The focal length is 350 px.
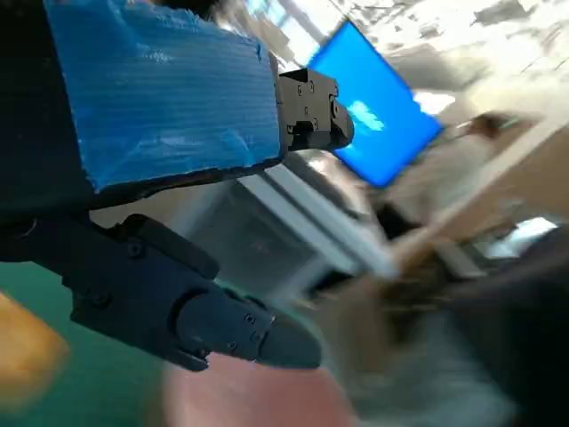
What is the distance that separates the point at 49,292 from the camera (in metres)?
0.312

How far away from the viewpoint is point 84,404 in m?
0.262

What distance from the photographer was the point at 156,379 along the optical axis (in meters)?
0.319

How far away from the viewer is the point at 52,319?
0.295 meters

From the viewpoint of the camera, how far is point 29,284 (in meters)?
0.305

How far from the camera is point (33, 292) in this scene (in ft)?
0.987

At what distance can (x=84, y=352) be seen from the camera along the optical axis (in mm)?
293
